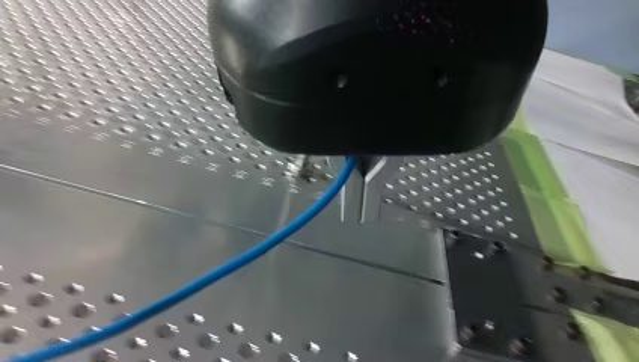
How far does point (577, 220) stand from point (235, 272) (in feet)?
0.98

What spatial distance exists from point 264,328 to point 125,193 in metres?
0.12

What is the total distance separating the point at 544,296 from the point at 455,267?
0.06m

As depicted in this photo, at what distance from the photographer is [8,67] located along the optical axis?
1.171ft

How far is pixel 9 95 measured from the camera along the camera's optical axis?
1.079 feet

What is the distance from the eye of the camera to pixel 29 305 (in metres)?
0.21

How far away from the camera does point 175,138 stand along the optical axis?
1.115 feet

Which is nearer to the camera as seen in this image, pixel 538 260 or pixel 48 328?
pixel 48 328

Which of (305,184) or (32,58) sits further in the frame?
(32,58)

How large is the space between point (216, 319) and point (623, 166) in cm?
49.5

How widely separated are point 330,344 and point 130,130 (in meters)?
0.21

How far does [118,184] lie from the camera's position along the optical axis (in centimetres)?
28.7

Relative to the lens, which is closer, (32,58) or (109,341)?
(109,341)

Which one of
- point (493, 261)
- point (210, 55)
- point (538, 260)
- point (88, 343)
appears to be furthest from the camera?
point (210, 55)

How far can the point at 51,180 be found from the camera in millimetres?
276

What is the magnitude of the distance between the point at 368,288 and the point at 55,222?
0.18m

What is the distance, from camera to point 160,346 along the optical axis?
21.1cm

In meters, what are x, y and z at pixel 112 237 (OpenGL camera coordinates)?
(-0.117, -0.023, -0.253)

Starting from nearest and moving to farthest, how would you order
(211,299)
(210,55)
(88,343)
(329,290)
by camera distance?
1. (88,343)
2. (211,299)
3. (329,290)
4. (210,55)

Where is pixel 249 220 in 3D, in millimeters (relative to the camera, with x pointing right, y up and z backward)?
(-48, -16, -290)

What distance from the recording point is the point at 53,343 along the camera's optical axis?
0.20 metres

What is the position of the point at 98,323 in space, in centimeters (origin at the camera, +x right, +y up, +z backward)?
(-10.4, -5.9, -21.2)

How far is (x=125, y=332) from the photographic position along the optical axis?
212 millimetres
